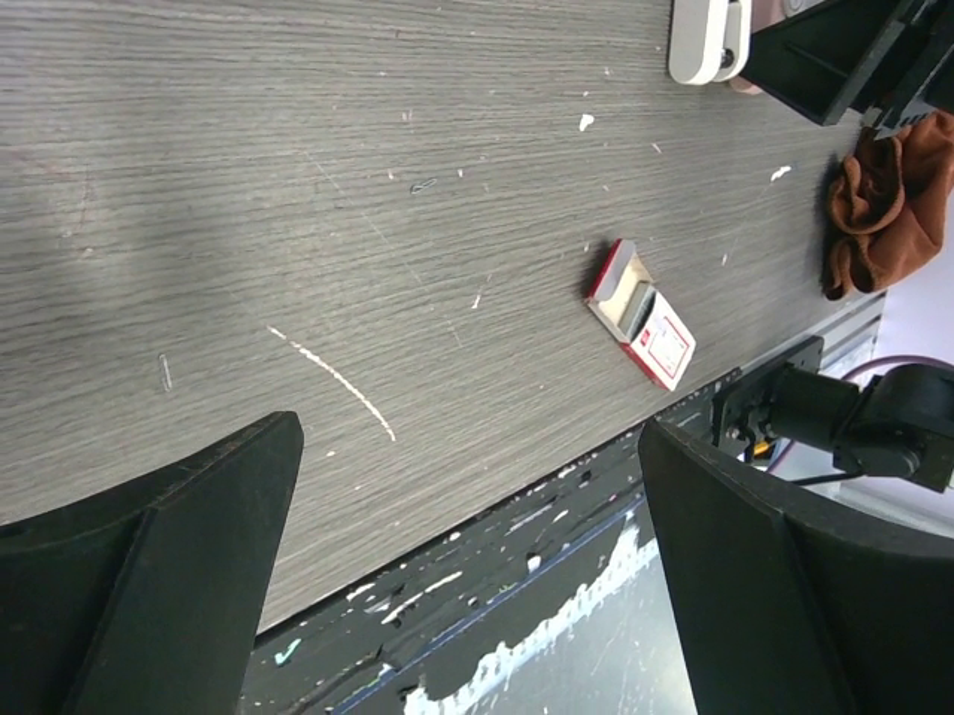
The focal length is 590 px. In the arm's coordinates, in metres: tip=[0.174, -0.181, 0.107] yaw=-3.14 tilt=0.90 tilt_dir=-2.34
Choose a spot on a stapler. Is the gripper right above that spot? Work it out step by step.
Stapler: at (710, 29)
Where the gripper would land: (300, 349)
Offset right in the image: about 0.216 m
Offset up in the image: about 0.140 m
Image right, in the arm's axes = (cos(yaw), sin(yaw)) = (cos(-3.14), sin(-3.14)) = (-1.000, -0.002)
Image up, in the arm's axes = (-sin(yaw), cos(yaw)) = (0.002, -1.000)
Move = offset right * image right + offset up * image up = 0.216 * (-1.000, -0.002) + 0.140 * (0.002, -1.000) = (-0.216, -0.140) m
Goal = tip + move = (0.174, -0.181) + (-0.216, -0.140) = (-0.042, -0.321) m
Distance to move = sqrt((-0.216)^2 + (-0.140)^2) = 0.257 m
Lined up (within 0.02 m)? 0.257 >= 0.02, so no
